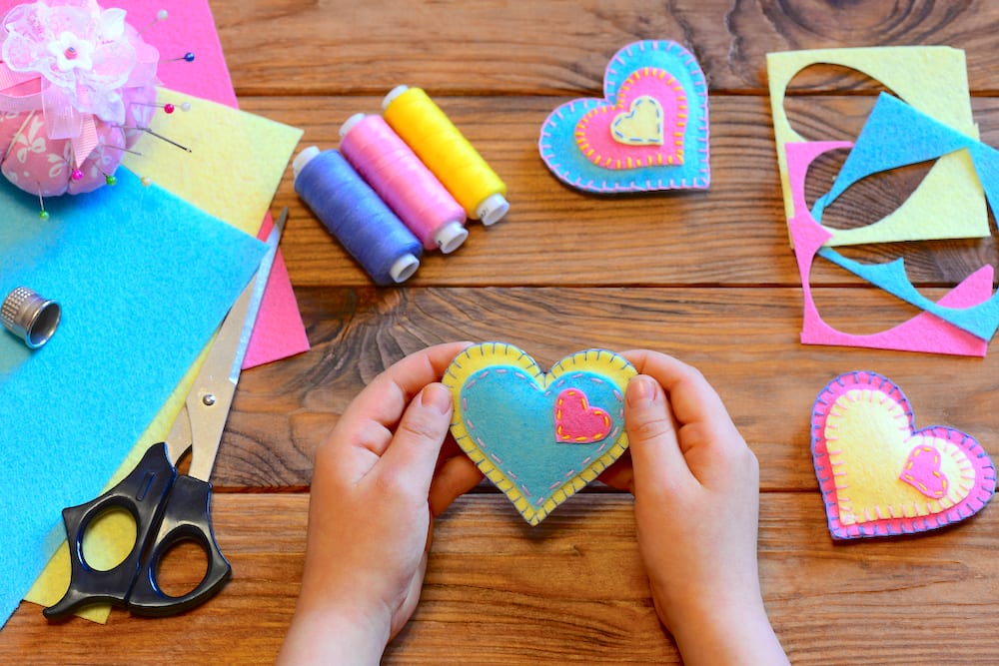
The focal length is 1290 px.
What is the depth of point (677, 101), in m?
0.540
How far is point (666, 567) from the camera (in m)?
0.455
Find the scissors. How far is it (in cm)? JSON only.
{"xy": [171, 489], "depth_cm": 48.7}
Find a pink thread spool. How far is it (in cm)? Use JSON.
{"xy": [403, 182], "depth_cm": 52.1}
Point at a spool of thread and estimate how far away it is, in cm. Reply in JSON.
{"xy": [447, 153], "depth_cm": 52.6}
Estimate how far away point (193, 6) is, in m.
0.565
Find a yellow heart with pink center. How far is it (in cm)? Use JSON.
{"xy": [892, 463], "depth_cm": 49.2}
